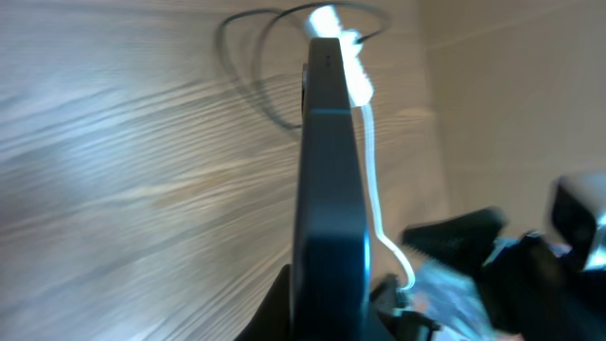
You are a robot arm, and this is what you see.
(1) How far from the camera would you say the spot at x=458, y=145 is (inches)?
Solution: I'd say 37.3in.
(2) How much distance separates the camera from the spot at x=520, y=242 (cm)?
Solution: The depth is 23.3cm.
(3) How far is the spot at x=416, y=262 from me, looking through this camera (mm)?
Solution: The spot at x=416, y=262 sits about 832mm away.
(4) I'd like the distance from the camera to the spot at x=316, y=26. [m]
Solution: Somewhere near 0.570m.
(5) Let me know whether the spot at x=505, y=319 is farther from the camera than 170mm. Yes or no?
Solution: yes
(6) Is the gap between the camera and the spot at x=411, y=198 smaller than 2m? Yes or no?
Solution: yes
